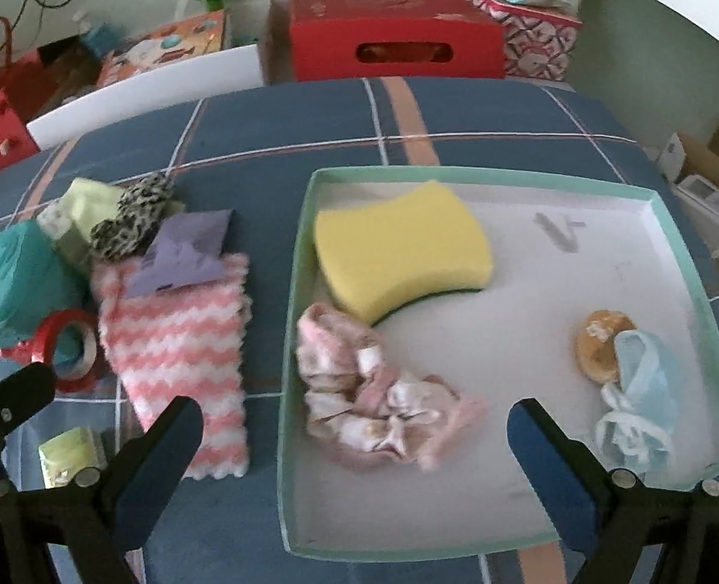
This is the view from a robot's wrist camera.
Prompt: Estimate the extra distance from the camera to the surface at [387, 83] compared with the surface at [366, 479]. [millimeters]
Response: Approximately 208 mm.

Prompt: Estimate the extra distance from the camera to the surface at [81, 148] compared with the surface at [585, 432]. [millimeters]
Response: Approximately 170 mm.

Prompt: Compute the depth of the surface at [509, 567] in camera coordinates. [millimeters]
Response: Its depth is about 142 mm.

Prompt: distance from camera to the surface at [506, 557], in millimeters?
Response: That's 145 mm.

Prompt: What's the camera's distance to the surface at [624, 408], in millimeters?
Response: 159 mm or so.

